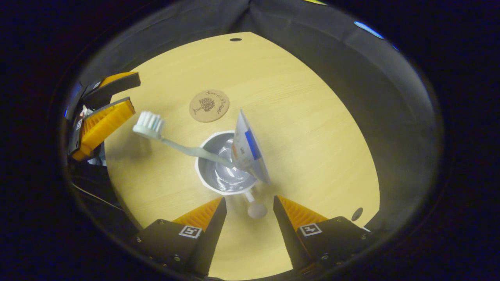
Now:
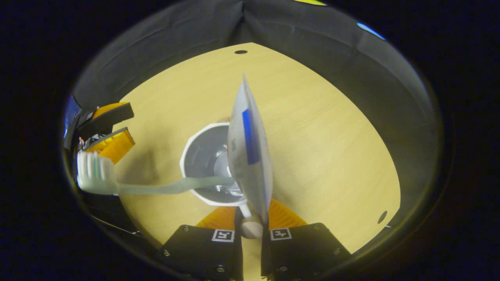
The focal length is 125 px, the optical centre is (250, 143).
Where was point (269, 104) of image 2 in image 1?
[247, 83]
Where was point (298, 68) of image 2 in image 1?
[286, 56]
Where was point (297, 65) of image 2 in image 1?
[285, 54]
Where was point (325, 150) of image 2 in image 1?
[291, 125]
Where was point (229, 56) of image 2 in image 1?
[225, 42]
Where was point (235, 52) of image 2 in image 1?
[230, 39]
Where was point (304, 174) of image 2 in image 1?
[266, 143]
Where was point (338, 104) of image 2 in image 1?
[316, 90]
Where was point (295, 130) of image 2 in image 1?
[265, 106]
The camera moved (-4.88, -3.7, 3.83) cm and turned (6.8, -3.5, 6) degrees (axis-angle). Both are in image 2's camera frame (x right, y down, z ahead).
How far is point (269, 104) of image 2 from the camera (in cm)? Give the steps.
Same point in image 1: (247, 83)
Lens distortion: too large to triangulate
Depth ~ 26.5 cm
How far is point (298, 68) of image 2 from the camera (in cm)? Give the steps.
Same point in image 1: (286, 56)
Lens distortion: too large to triangulate
Depth ~ 32.7 cm
